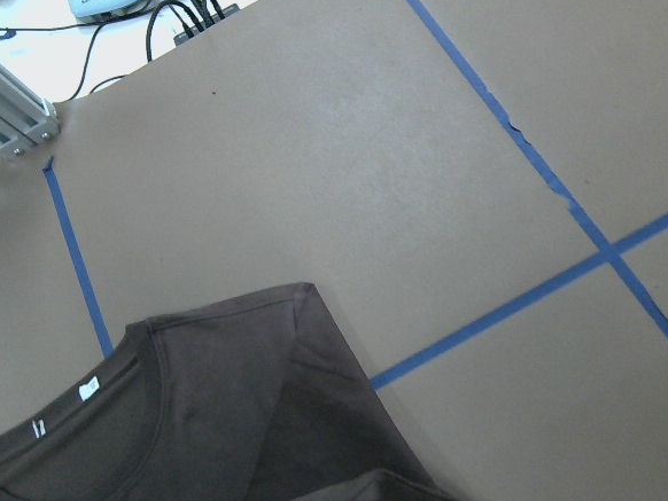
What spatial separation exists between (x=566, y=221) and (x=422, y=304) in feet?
0.424

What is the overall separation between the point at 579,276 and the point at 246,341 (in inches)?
10.42

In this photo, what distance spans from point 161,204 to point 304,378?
21.7 cm

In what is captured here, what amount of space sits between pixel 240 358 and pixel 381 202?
0.576 ft

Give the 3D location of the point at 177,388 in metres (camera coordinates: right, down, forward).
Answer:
(-0.128, 0.113, 0.433)

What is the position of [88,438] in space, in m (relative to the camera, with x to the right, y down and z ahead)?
(-0.201, 0.155, 0.432)

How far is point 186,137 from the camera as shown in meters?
0.518

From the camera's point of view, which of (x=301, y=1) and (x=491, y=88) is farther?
(x=301, y=1)

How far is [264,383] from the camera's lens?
420 millimetres

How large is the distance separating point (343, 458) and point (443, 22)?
397 mm

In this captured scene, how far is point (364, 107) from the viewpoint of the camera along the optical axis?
489 mm

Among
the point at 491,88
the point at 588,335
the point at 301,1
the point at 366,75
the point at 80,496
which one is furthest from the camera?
the point at 301,1

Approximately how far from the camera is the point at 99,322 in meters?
0.469

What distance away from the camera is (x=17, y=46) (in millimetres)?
765

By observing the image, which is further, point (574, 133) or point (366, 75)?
point (366, 75)

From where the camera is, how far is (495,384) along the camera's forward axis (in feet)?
1.269

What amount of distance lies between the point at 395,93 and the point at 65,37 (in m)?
0.532

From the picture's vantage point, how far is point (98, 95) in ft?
1.831

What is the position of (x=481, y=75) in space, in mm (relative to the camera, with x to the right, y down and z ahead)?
(131, -157, 476)

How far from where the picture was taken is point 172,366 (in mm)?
440

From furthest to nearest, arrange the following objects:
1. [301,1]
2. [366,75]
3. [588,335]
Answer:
[301,1] > [366,75] > [588,335]

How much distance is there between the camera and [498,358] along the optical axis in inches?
15.45

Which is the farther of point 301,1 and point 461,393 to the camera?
point 301,1
